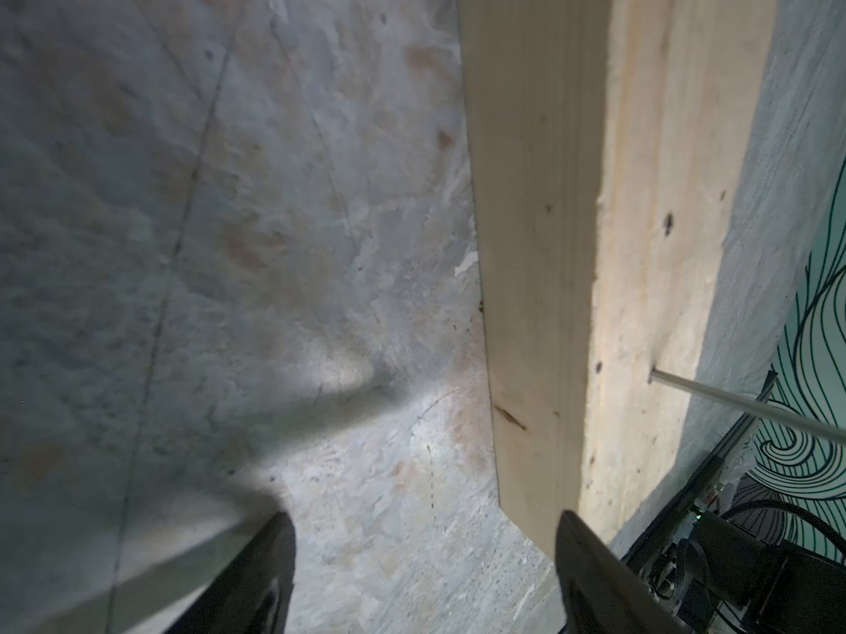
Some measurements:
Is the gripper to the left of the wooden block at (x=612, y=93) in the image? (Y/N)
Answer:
Y.
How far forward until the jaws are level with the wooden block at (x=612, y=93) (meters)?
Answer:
0.014
